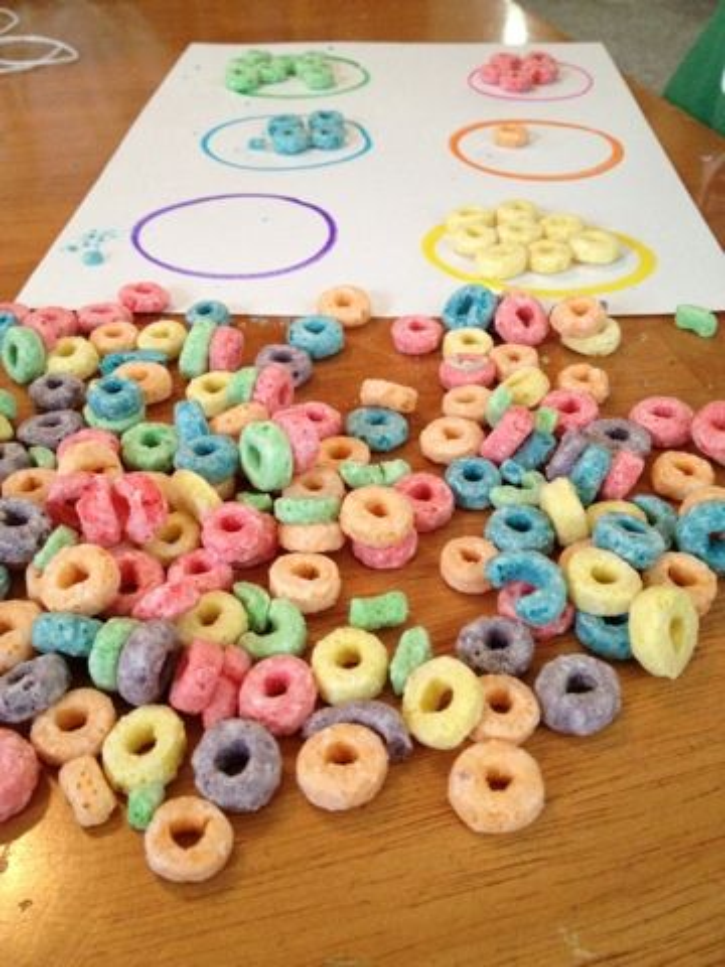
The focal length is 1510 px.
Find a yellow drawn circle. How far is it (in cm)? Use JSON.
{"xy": [548, 293], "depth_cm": 41.1}
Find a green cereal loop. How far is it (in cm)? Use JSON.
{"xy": [109, 651], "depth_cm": 29.0}
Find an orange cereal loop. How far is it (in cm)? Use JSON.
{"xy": [496, 786], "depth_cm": 28.0}
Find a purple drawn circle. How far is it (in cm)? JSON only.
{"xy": [234, 274], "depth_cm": 42.3}
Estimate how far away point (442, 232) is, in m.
0.446
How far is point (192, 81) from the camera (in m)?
0.558
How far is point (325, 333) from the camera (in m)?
0.384
